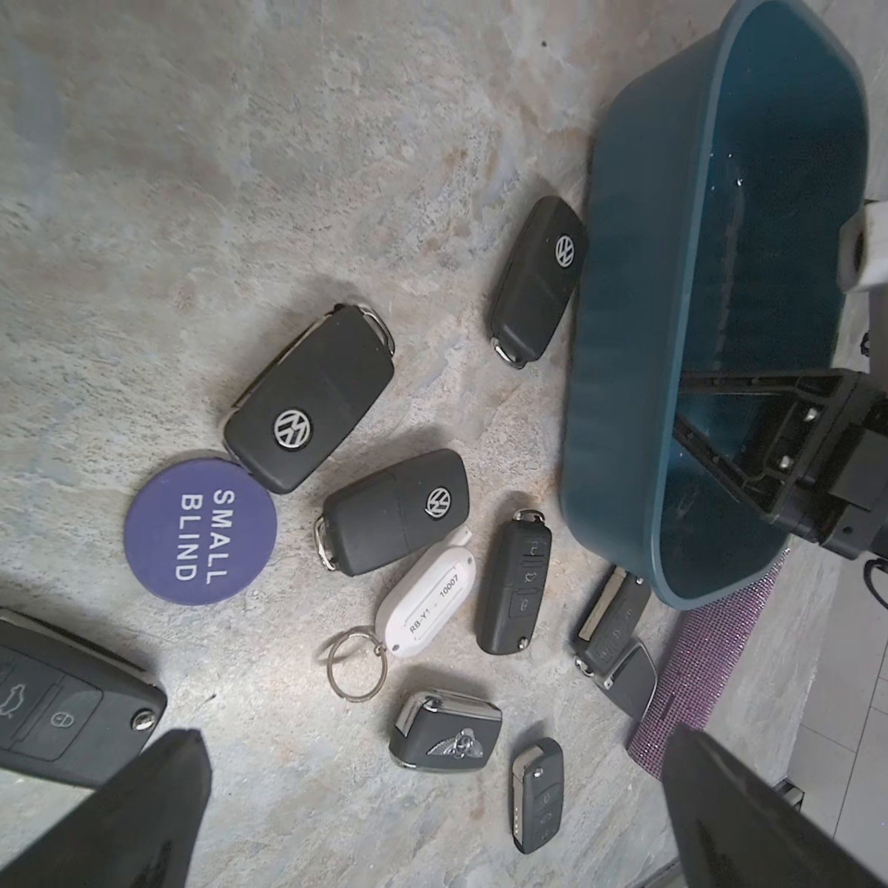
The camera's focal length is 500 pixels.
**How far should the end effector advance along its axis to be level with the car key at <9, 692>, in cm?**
Still 3.0 cm.

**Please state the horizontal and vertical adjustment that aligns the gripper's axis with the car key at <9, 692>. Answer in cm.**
Shift 11.3 cm to the left and 2.1 cm down.

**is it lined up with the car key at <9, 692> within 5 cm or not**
no

